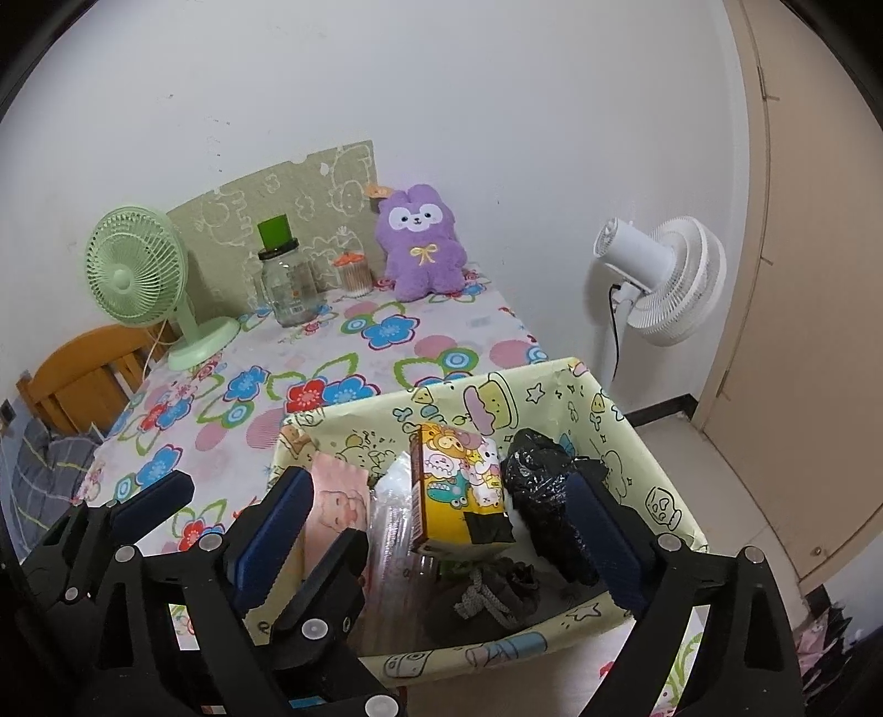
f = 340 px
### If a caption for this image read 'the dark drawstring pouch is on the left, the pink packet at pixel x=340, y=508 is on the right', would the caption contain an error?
yes

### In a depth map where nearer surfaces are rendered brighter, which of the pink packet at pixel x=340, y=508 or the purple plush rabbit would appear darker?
the purple plush rabbit

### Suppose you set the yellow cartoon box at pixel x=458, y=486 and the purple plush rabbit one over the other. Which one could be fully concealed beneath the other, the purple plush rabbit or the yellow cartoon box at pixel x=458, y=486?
the yellow cartoon box

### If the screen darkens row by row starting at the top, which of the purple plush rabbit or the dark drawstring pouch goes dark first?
the purple plush rabbit

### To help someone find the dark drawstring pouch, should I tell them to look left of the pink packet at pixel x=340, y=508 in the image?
no

